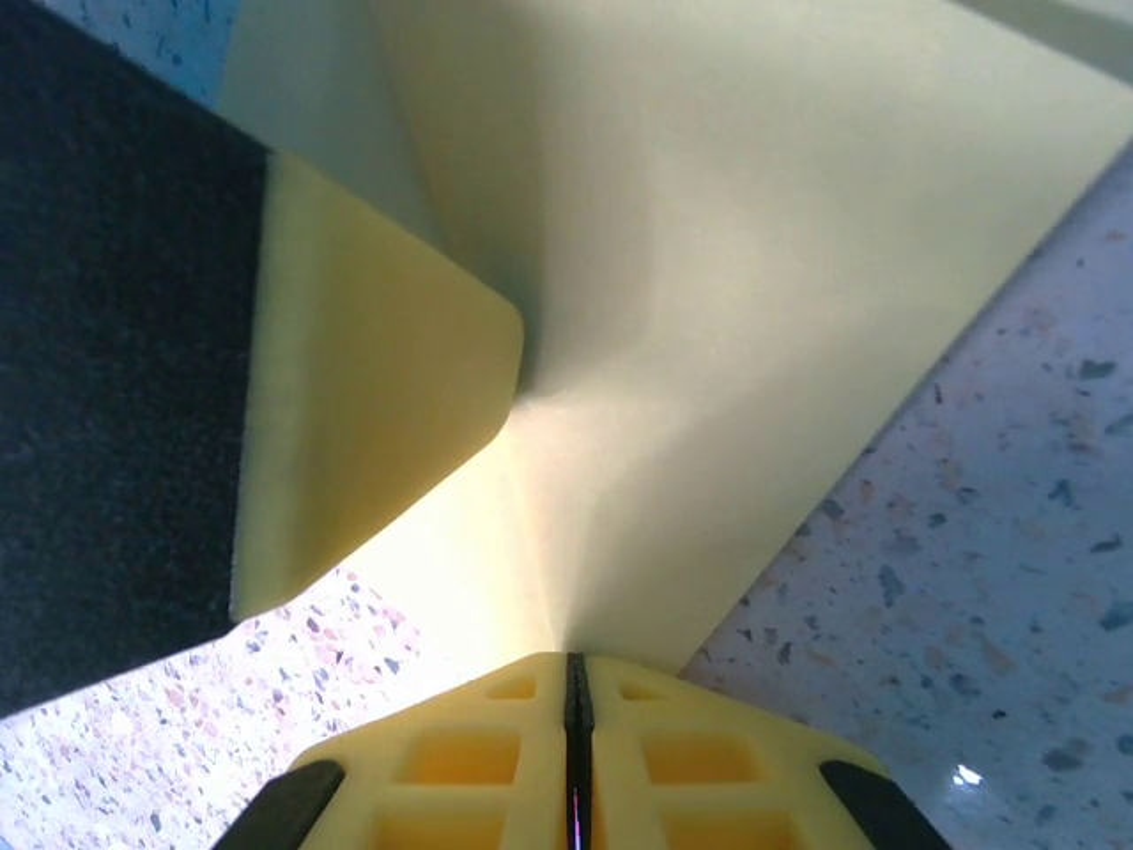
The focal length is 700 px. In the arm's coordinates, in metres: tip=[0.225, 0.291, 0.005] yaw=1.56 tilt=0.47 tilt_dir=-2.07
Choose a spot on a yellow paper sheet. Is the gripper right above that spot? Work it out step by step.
Yellow paper sheet: at (746, 208)
Where the gripper would land: (580, 687)
Gap right in the picture ≈ 0.020 m
Gap up in the picture ≈ 0.061 m
Picture right, in the arm's axes = (cos(yaw), sin(yaw)) = (cos(1.56), sin(1.56)) = (0.011, 1.000)
Picture up, in the arm's axes = (-sin(yaw), cos(yaw)) = (-1.000, 0.011)
Move = gap right × picture right + gap up × picture up = 0.020 × (0.011, 1.000) + 0.061 × (-1.000, 0.011) = (-0.061, 0.021) m
New position = tip + move = (0.225, 0.291) + (-0.061, 0.021) = (0.164, 0.312) m
Distance to move = √((-0.061)² + 0.021²) = 0.065 m
Lined up (within 0.02 m)? 0.065 ≥ 0.02, so no
